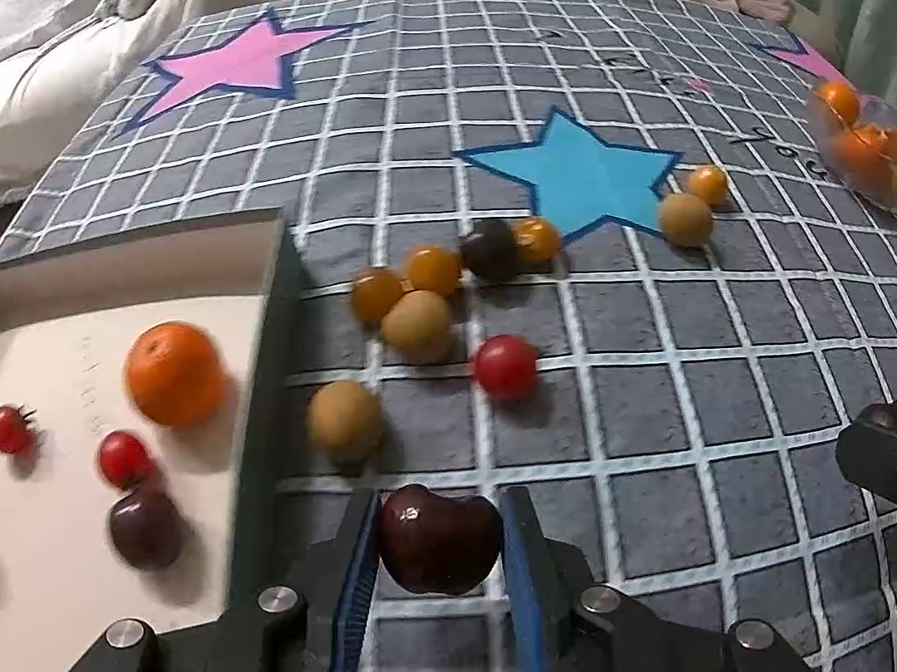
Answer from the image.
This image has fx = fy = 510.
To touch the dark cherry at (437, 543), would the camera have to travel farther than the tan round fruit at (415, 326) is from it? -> no
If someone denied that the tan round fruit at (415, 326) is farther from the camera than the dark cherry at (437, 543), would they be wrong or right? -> wrong
